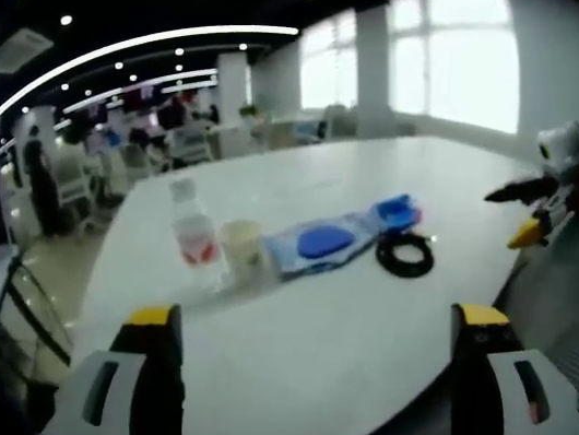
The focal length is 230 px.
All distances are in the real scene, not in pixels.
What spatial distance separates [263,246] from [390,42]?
3.243 m

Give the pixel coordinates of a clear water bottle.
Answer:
(191, 235)

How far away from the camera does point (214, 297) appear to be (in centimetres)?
32.1

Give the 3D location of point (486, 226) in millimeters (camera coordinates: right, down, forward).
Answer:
(477, 27, 415)

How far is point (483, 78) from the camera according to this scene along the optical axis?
1400 millimetres

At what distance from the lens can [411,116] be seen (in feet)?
7.921

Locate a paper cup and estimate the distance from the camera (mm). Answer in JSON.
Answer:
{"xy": [243, 250], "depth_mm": 316}

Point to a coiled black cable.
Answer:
(404, 254)

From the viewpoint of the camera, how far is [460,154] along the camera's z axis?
3.800 ft

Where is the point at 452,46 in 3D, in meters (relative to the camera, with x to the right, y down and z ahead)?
(1.740, -1.896, 1.536)

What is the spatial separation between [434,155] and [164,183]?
137.4cm

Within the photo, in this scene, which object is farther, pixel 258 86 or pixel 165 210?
pixel 258 86

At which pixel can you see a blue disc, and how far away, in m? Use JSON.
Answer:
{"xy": [320, 244], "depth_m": 0.407}

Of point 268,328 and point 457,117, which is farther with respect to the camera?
point 457,117

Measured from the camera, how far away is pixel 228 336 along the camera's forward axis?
0.851 feet

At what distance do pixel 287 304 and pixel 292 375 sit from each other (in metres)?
0.110

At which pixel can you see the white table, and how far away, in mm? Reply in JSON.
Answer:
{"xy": [315, 326], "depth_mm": 269}

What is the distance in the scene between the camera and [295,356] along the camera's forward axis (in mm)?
230

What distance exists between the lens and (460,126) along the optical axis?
1.872 meters

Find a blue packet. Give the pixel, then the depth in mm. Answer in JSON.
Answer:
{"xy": [396, 212], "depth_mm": 474}

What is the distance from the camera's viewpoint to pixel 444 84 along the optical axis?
6.098 feet

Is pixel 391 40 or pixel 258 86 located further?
pixel 258 86

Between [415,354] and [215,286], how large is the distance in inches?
11.67
